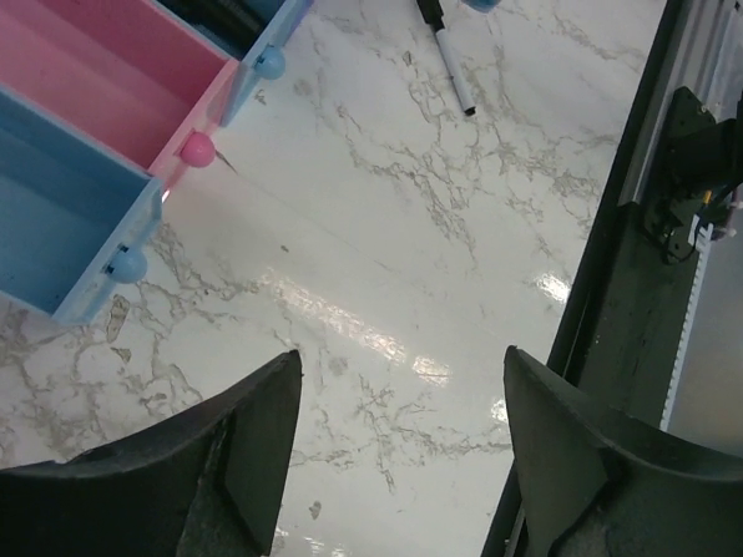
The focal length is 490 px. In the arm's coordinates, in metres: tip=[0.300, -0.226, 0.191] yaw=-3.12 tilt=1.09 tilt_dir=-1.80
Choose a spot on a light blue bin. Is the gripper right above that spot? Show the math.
Light blue bin: pixel (79, 208)
Spot straight below the gripper: (281, 369)
Offset right in the picture: about -0.115 m
Offset up in the picture: about 0.087 m
Picture right, in the arm's axes = (cos(yaw), sin(yaw)) = (cos(-3.12), sin(-3.12)) = (-1.000, -0.022)
Picture up, in the arm's axes = (-sin(yaw), cos(yaw)) = (0.022, -1.000)
Move = offset right * picture right + offset up * picture up = -0.115 * (-1.000, -0.022) + 0.087 * (0.022, -1.000) = (0.117, -0.084) m
Goal = tip + move = (0.300, -0.226) + (0.117, -0.084) = (0.417, -0.310) m
Distance to move = sqrt(0.117^2 + (-0.084)^2) = 0.144 m
Lined up (within 0.02 m)? 0.144 >= 0.02, so no
